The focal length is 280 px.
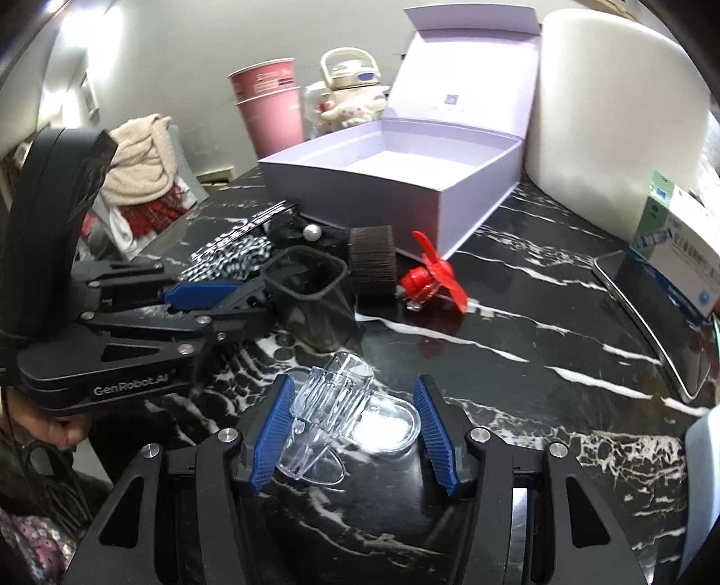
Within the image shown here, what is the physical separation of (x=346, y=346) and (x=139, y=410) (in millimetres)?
149

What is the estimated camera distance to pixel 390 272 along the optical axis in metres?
0.151

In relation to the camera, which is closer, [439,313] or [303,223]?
[439,313]

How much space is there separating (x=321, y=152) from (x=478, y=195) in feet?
0.728

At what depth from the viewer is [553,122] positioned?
0.676 ft

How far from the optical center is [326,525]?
8.9 cm

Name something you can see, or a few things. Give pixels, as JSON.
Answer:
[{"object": "clear clip", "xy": [333, 414]}]

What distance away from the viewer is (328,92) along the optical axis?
0.358 meters

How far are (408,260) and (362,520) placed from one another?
16.8 cm

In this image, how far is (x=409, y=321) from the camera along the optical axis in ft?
0.525

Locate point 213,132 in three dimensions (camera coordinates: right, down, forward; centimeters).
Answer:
(-53.1, -65.9, 79.2)

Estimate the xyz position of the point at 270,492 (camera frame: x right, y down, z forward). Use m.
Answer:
(-0.038, 0.084, 0.101)

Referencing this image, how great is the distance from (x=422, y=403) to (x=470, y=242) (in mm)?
150

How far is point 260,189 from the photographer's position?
1.183 feet

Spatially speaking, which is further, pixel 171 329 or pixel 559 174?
pixel 559 174

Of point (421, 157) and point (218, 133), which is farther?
point (218, 133)

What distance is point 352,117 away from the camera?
0.348 meters

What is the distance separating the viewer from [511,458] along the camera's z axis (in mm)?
61
